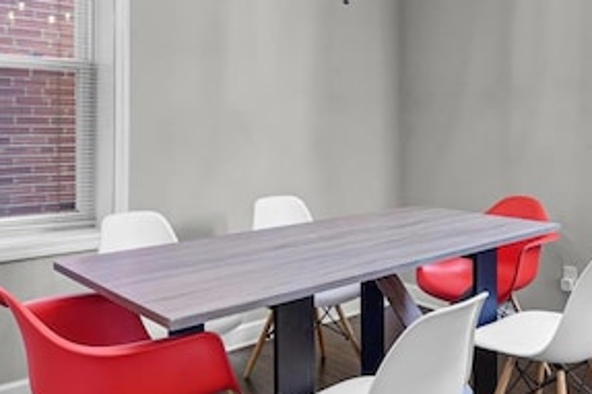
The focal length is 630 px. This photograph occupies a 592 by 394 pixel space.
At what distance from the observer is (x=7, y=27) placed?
3104 mm

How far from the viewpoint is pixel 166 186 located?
3.33 m

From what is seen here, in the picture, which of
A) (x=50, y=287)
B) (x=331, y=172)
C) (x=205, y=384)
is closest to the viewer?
(x=205, y=384)

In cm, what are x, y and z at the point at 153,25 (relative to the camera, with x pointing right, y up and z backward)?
(-67, 85, -322)

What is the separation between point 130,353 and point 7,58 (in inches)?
76.3

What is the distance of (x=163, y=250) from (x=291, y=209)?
3.63 feet

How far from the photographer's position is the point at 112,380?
1612 millimetres

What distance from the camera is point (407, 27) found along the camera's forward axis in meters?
4.06

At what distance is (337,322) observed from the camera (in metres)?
3.84

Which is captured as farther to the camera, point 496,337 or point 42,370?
point 496,337

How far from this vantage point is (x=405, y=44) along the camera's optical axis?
409 cm

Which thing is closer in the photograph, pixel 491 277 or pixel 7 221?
pixel 491 277

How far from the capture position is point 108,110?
3.20 metres

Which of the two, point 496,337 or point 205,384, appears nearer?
point 205,384

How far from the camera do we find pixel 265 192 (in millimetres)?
3647

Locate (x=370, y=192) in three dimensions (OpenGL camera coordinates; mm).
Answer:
(499, 30, -4090)

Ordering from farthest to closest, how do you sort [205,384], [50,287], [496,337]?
1. [50,287]
2. [496,337]
3. [205,384]

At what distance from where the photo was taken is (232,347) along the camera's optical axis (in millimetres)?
3556

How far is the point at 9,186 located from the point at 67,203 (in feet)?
0.86

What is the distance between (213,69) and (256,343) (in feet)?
4.71

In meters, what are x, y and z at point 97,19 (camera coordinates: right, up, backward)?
(-0.93, 0.87, -3.24)

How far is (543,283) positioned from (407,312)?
1.45m

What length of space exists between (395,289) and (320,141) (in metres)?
1.74
